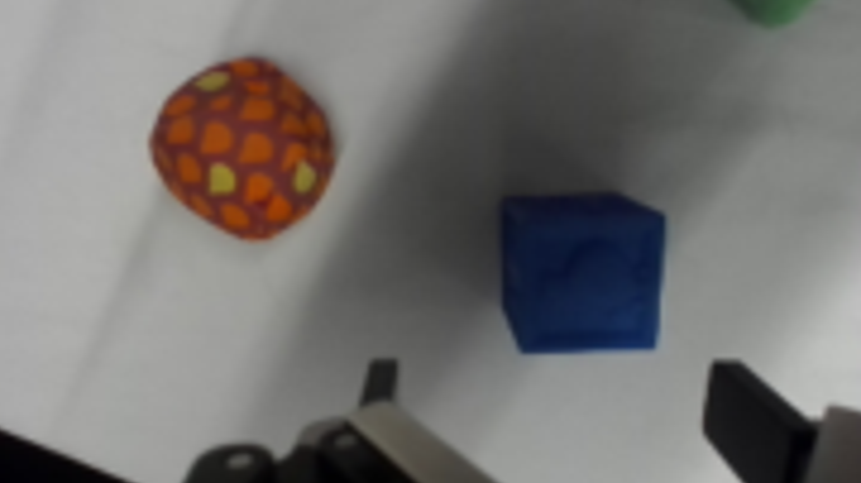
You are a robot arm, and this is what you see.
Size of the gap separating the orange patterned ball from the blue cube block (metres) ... 0.072m
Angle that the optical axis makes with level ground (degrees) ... 77°
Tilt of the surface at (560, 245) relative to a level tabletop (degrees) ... 4°
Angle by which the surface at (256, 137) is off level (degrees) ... 18°
